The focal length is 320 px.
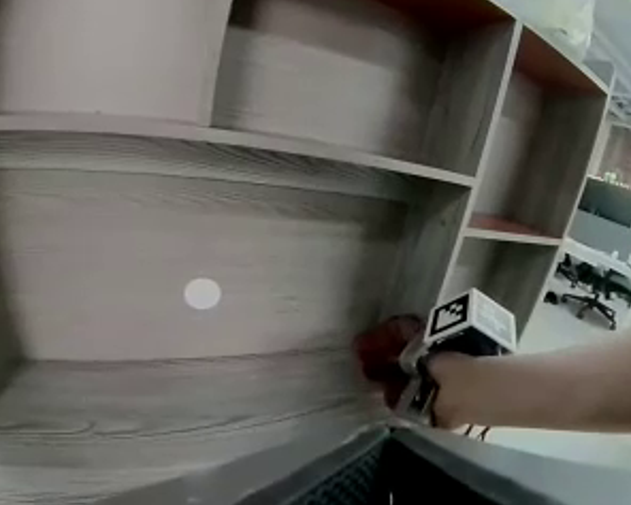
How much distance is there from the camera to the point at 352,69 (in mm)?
397

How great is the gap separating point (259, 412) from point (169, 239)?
10.10 inches

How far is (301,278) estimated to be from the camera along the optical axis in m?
0.496

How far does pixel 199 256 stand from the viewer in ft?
1.438

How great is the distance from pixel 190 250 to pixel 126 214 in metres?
0.093

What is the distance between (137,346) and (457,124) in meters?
0.555

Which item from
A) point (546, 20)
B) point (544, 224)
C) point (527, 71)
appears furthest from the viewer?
point (544, 224)

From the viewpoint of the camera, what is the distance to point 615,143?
3.754 m

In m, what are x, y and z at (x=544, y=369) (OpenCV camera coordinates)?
(0.191, 0.100, 0.217)

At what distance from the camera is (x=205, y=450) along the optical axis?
1.132 feet

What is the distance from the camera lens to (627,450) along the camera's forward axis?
34.0 cm

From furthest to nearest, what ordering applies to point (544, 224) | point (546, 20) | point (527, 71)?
1. point (544, 224)
2. point (527, 71)
3. point (546, 20)

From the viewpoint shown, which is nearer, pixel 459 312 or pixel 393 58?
pixel 459 312

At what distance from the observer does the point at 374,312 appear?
22.23 inches

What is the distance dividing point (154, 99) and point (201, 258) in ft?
0.684

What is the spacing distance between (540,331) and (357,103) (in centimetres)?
260.1

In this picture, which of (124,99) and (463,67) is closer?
(124,99)

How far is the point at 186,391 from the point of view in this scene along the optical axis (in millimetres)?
424

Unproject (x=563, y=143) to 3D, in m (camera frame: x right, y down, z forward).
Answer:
(0.436, -0.206, 0.456)

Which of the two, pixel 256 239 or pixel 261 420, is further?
pixel 256 239

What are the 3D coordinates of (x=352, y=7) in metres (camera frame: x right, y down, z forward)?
(0.036, -0.320, 0.363)

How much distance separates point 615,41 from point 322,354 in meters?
3.994

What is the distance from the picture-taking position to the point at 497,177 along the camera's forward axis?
533 millimetres
